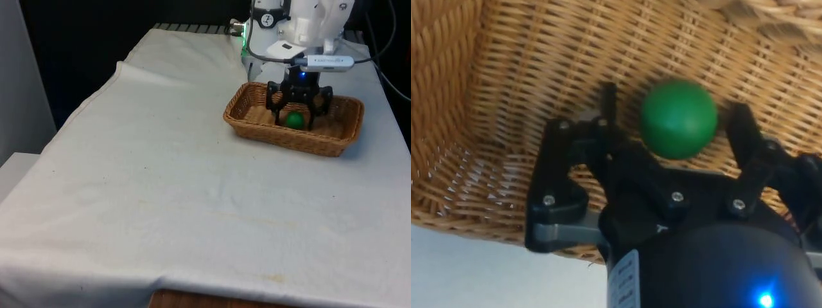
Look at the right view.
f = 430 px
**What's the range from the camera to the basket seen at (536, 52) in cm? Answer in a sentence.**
The distance from the camera to the basket seen at (536, 52) is 23.5 centimetres.

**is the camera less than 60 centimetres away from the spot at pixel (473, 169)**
yes

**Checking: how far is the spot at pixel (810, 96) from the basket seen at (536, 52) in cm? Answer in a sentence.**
Going straight from the spot at pixel (810, 96) to the basket seen at (536, 52) covers 16.5 centimetres.

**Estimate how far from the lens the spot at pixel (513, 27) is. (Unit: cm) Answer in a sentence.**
Measured from the camera, the spot at pixel (513, 27) is 22.6 centimetres away.

